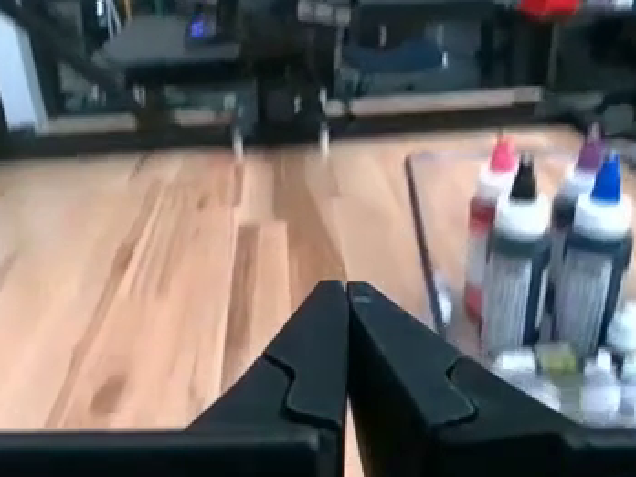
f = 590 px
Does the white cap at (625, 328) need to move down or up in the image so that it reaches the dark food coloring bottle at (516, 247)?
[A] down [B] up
B
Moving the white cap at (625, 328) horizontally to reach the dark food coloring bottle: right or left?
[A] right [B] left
B
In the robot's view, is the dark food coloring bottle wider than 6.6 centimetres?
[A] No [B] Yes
A
